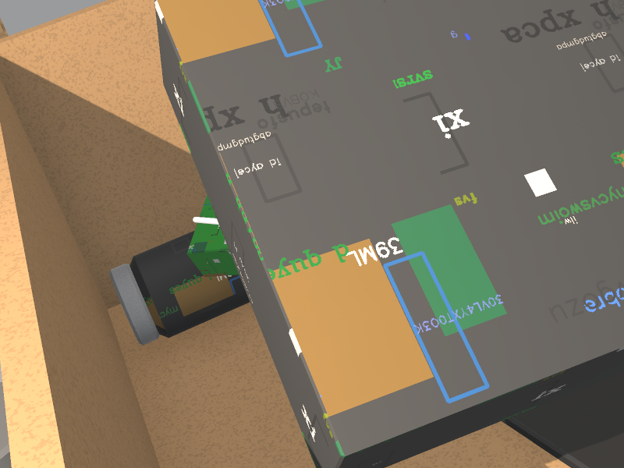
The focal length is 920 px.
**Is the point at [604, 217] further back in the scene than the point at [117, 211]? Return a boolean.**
false

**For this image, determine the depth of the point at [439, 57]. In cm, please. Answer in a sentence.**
Measured from the camera, the point at [439, 57] is 33.1cm away.

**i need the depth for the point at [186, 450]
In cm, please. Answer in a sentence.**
The camera sees the point at [186, 450] at a depth of 54.8cm.

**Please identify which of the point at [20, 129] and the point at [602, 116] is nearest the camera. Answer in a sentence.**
In this photo, of the point at [20, 129] and the point at [602, 116], the one closer to the camera is the point at [602, 116].

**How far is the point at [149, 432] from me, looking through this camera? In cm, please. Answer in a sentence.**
The estimated depth of the point at [149, 432] from the camera is 57.2cm.

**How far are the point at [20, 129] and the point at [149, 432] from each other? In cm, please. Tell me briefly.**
Straight-line distance, the point at [20, 129] to the point at [149, 432]: 21.5cm.

